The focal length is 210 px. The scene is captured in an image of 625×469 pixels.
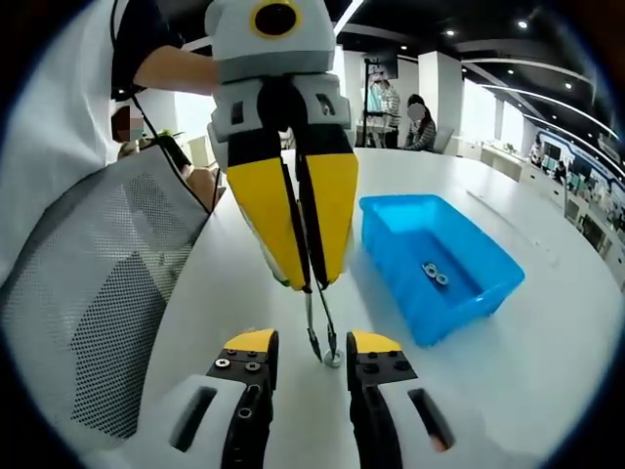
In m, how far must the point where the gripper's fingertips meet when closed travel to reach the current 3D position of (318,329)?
0.029

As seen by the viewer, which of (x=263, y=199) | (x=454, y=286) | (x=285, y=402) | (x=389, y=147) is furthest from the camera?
(x=389, y=147)

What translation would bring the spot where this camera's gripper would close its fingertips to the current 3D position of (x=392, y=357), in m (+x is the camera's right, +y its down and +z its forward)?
(0.030, -0.010, -0.050)

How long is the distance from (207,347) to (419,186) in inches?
18.64

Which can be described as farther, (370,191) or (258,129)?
(370,191)

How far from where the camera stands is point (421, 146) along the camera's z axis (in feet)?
5.999

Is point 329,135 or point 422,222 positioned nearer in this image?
point 329,135

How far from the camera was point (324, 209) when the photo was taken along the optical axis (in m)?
0.069

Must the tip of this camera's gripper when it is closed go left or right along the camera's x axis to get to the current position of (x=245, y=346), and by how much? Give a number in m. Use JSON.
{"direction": "left", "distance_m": 0.036}

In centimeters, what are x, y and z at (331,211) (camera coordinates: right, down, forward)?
(0.6, -0.9, 6.9)

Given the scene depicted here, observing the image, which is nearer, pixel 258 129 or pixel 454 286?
pixel 258 129

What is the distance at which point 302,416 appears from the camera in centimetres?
9.5

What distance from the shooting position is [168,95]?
272.0 centimetres

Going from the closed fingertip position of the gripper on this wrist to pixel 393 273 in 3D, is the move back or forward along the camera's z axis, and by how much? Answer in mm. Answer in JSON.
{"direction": "forward", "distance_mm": 47}

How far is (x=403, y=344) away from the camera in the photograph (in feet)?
0.443

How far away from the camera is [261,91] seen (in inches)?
3.72

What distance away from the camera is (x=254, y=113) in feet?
0.277

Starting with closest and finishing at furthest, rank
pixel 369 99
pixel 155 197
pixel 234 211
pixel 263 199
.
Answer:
pixel 263 199 → pixel 155 197 → pixel 234 211 → pixel 369 99

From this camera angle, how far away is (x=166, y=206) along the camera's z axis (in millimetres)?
250

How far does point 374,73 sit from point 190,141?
3.349 m

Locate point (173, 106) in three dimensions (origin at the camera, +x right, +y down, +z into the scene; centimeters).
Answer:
(-297.3, -280.6, 292.6)

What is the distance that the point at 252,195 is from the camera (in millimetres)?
68

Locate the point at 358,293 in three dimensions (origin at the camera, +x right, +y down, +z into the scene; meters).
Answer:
(0.041, 0.050, 0.182)

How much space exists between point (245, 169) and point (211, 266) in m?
0.182

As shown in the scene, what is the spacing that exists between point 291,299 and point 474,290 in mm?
190

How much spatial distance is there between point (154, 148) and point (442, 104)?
14.706 ft

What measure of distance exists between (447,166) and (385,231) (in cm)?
64.8
